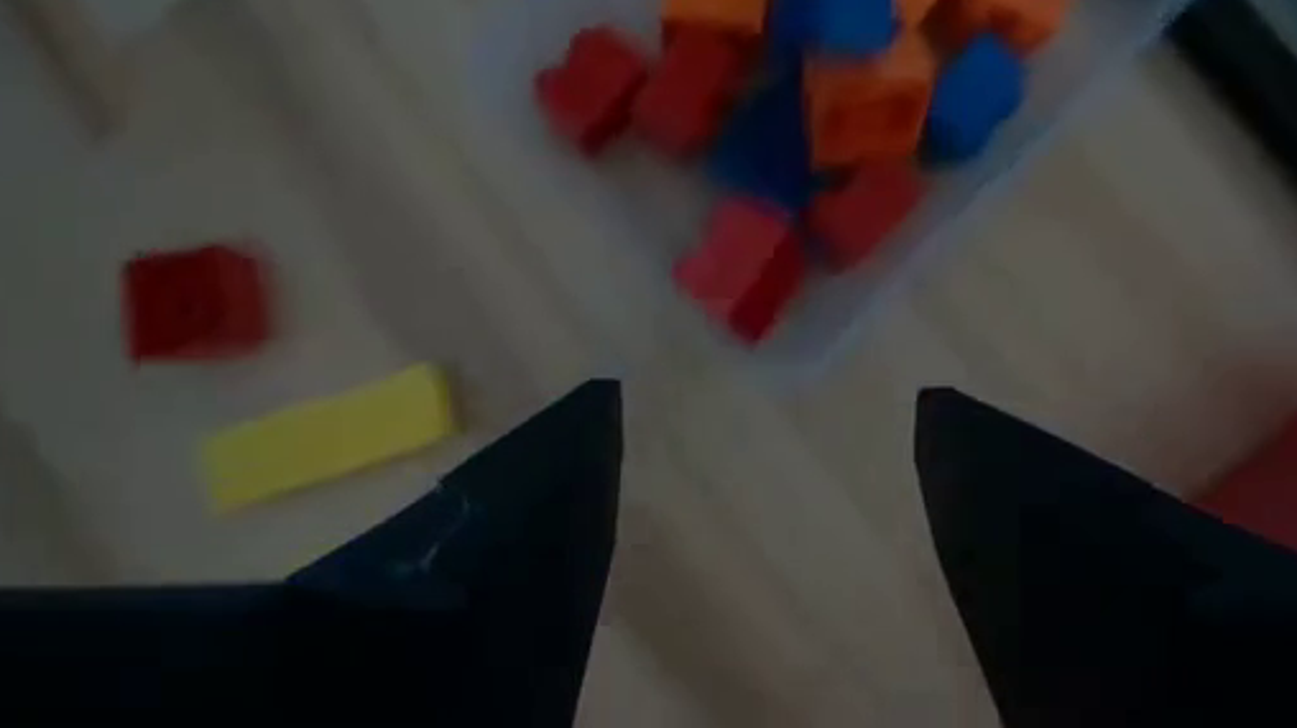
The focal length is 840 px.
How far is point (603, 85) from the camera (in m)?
0.248
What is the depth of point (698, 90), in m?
0.250
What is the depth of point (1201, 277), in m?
0.282
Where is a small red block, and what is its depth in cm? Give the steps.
Pixel: (195, 292)
Opposite edges: (189, 251), (202, 357)
Size in pixels = √((202 − 189)² + (357 − 251)²) = 107 px
True size ≈ 3.2 cm
Depth = focal length × true size ÷ size in pixels = 840 × 3.2 ÷ 107 = 25.1 cm
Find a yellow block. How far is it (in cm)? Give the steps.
Pixel: (315, 443)
Opposite edges: (204, 477), (444, 399)
Size in pixels = √((444 − 204)² + (477 − 399)²) = 252 px
True size ≈ 7.5 cm
Depth = focal length × true size ÷ size in pixels = 840 × 7.5 ÷ 252 = 25.0 cm
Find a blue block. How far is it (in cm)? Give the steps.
Pixel: (974, 100)
Opposite edges: (922, 157), (1012, 52)
Size in pixels = √((1012 − 922)² + (157 − 52)²) = 138 px
True size ≈ 4.1 cm
Depth = focal length × true size ÷ size in pixels = 840 × 4.1 ÷ 138 = 25.0 cm
